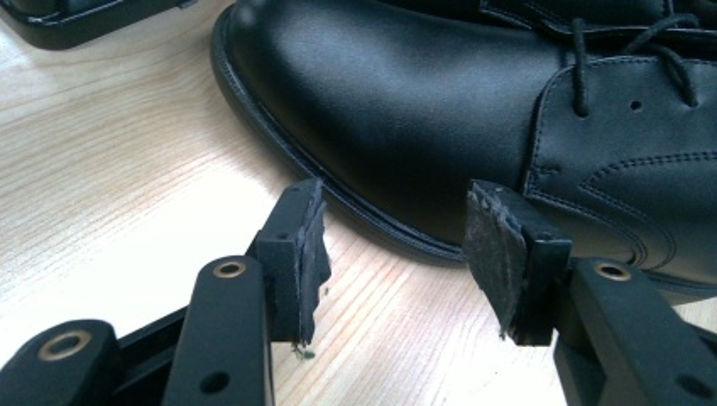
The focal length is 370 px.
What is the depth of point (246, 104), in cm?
14.8
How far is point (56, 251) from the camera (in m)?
0.13
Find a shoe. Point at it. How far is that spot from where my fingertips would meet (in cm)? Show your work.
Where the fingertips would meet: at (391, 224), depth ≈ 11.2 cm
Shoe: at (410, 104), depth ≈ 13.5 cm
Forward = object depth - fingertip depth = 13.5 - 11.2 = 2.3 cm
Right of the fingertips ≈ 0.9 cm
Down from the fingertips ≈ -4.3 cm
Distance = √(forward² + right² + down²) = √(2.3² + 0.9² + (-4.3)²) = 5.0 cm
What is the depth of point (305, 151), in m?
0.15
